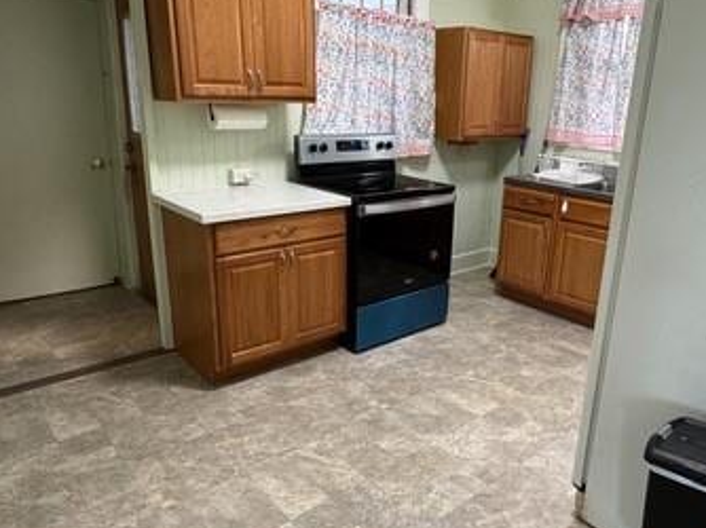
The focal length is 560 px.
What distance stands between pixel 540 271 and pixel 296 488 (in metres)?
2.37

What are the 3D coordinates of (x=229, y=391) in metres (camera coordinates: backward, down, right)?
(-2.87, 0.63, -0.58)

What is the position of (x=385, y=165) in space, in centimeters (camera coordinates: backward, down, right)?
(-371, -65, 25)

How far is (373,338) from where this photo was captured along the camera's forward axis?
3.31 metres

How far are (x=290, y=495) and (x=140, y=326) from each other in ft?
6.32

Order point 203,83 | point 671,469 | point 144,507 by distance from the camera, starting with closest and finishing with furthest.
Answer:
point 671,469 < point 144,507 < point 203,83

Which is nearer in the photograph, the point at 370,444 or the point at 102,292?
the point at 370,444

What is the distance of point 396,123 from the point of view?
12.8 feet

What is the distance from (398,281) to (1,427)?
2.00m

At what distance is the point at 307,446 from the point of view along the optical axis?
2.41m

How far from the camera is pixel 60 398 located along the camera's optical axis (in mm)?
2819

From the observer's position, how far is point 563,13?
3907 mm

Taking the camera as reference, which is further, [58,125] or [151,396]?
[58,125]

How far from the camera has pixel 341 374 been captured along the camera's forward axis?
302 cm

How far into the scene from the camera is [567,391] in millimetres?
2816

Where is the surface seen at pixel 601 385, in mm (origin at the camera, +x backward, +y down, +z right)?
(-1759, 399, 825)

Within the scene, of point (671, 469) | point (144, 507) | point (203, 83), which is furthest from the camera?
point (203, 83)

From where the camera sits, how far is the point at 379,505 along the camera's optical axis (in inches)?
81.0

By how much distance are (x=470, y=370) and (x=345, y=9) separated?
230 cm

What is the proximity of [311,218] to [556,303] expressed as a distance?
1900 millimetres

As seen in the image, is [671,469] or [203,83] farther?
[203,83]

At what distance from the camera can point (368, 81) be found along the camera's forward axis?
3.67 meters

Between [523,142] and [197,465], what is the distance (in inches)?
135
